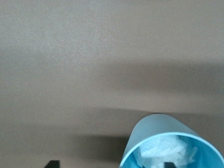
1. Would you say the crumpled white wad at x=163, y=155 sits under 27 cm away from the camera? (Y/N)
Y
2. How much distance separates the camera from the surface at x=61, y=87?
21.2 cm
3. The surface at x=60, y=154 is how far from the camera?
22.2 cm
